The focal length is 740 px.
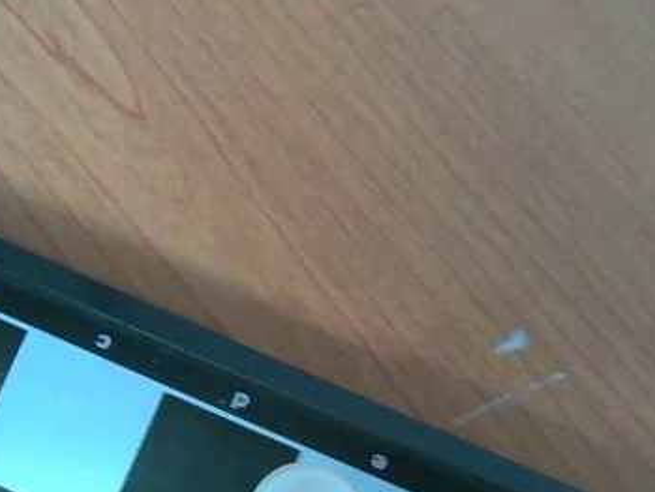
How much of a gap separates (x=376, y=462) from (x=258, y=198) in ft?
0.221

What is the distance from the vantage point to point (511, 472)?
0.154 metres

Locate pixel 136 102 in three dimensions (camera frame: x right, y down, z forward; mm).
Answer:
(-46, -35, 178)

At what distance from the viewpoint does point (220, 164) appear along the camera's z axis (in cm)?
17.7

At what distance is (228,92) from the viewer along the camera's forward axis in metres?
0.180

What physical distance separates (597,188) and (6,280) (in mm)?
138

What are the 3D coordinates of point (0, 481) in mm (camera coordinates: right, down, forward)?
(-68, 49, 148)

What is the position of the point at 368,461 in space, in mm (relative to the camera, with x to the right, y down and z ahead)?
(9, 45, 152)

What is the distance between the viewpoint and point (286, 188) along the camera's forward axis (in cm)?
17.7

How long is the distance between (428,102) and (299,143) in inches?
1.31

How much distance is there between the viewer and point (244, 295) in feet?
0.567

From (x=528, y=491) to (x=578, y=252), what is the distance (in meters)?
0.059

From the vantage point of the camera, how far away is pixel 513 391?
17.3cm

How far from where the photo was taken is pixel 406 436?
0.154 metres

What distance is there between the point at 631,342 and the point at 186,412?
106mm

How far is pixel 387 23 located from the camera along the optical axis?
0.184m

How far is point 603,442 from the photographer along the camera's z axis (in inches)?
6.78

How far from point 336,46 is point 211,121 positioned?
36 millimetres
